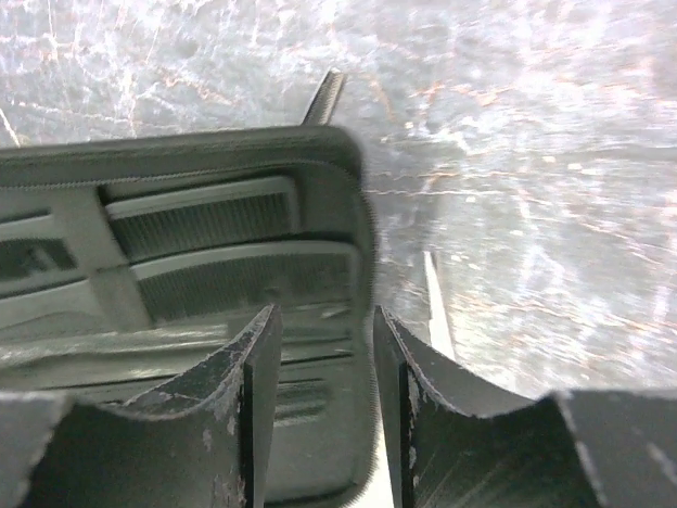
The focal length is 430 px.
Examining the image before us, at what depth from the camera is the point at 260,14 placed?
0.24 meters

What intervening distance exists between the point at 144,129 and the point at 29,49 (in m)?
0.10

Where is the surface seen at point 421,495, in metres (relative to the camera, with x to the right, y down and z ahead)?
(0.015, 0.043, 0.076)

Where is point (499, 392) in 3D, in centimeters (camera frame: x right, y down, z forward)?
(2.9, 2.5, 7.7)

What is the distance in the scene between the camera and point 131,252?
0.628 ft

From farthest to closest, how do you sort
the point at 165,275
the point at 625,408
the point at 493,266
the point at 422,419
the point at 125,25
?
the point at 125,25
the point at 493,266
the point at 165,275
the point at 422,419
the point at 625,408

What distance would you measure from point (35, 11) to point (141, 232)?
20.1 cm

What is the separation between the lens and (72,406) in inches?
1.37

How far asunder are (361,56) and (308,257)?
0.12 m

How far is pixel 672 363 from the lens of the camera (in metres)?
0.22

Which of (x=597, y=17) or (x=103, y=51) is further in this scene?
(x=103, y=51)

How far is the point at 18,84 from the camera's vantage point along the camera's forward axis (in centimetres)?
27.2

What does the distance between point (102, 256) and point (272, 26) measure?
159 mm

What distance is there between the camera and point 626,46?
0.22 metres

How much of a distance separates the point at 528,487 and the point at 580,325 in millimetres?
216

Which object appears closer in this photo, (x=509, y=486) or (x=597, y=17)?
(x=509, y=486)

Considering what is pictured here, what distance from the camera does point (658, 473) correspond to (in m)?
0.03

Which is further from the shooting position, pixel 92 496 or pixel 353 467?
pixel 353 467

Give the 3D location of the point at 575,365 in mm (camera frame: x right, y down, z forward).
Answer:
(128, 60, 229)

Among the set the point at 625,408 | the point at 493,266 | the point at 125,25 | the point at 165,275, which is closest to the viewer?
the point at 625,408

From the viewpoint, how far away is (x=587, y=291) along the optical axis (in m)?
0.23

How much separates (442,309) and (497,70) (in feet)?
0.44

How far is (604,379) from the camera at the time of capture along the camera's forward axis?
227 millimetres
